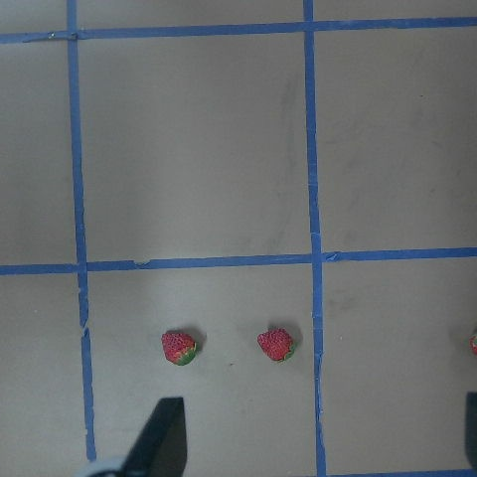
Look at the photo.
Question: Given the gripper's current pointing direction, how far ahead of the fingertips is the strawberry at x=276, y=343?
1: 69 mm 2: 141 mm 3: 584 mm 4: 287 mm
Answer: 4: 287 mm

Question: I'm aiming for the strawberry at x=276, y=343: left or right from here?
1: right 2: left
Answer: 2: left

